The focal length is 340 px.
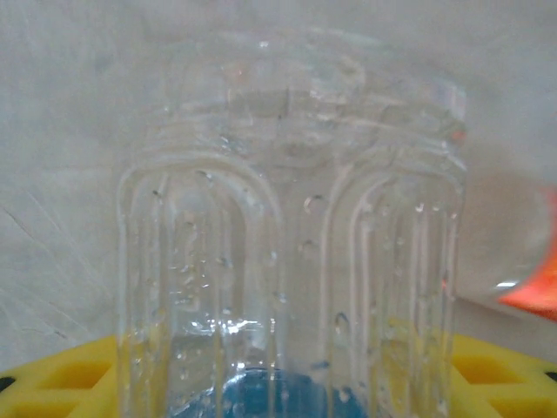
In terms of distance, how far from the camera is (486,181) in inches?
7.78

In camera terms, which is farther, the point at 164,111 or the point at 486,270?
the point at 486,270

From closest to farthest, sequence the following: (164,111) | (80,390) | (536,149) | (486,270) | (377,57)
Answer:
(80,390), (164,111), (377,57), (486,270), (536,149)

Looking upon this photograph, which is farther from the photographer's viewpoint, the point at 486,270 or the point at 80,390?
the point at 486,270

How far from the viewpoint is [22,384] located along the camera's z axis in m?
0.06

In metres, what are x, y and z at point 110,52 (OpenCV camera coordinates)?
(-0.072, -0.069, 0.149)

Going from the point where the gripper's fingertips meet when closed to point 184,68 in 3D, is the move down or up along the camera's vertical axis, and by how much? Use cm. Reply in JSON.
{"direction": "up", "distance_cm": 8.4}

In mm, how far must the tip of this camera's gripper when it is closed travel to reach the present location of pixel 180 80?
89

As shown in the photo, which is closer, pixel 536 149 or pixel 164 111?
pixel 164 111

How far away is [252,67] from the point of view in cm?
12.4

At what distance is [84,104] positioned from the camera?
143mm

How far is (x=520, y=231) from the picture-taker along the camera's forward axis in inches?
7.88

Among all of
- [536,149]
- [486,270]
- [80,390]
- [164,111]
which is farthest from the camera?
[536,149]

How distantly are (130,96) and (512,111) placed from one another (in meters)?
0.22

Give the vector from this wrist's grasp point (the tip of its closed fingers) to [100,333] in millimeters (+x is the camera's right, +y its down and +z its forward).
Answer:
(-70, 14, 42)

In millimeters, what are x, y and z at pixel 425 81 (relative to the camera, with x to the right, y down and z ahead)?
(64, -54, 142)

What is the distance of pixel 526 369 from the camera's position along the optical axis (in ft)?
0.21

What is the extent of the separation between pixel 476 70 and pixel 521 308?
14.5 cm

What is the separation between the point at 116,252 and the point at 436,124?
0.470ft

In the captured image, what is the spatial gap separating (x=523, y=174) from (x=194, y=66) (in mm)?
202

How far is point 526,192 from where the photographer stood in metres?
0.20

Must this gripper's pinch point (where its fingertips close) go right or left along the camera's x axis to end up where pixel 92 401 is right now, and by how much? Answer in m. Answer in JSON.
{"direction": "left", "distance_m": 0.031}

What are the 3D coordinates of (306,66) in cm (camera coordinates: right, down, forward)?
(1.3, -5.5, 13.0)

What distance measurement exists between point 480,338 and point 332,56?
0.17 meters

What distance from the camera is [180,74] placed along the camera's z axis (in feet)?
0.39

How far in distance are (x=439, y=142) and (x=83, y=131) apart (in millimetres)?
148

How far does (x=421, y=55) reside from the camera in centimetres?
19.6
